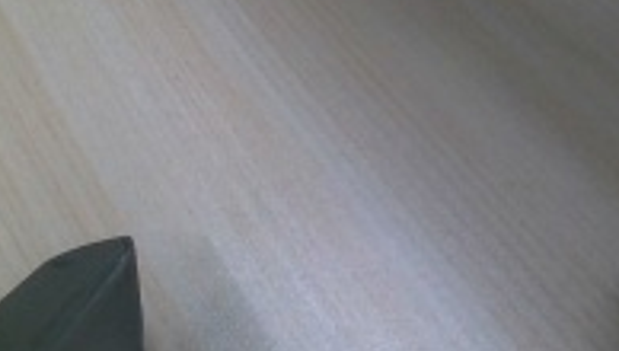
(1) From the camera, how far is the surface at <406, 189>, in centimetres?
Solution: About 11.7 centimetres.
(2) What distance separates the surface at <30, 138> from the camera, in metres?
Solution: About 0.128 metres.
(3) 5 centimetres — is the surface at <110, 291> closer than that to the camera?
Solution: No.
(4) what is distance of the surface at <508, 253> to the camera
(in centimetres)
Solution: About 10.9 centimetres.
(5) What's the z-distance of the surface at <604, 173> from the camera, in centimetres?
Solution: About 11.6 centimetres.
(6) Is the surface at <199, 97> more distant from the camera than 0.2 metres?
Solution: No.
